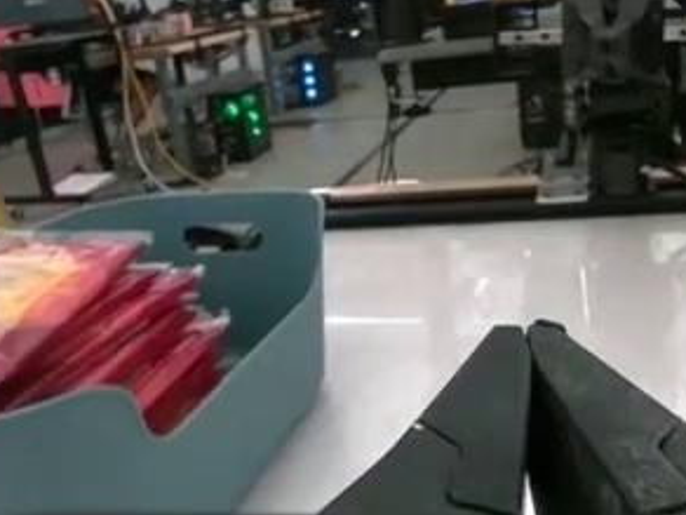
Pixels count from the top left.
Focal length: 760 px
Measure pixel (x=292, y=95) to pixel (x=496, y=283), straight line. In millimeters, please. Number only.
5084
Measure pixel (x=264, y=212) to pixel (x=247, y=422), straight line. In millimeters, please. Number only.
158
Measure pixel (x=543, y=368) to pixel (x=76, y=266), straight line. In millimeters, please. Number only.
350
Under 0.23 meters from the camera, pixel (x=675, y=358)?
No.
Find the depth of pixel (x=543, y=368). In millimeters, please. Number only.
88
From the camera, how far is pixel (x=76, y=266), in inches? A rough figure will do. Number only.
16
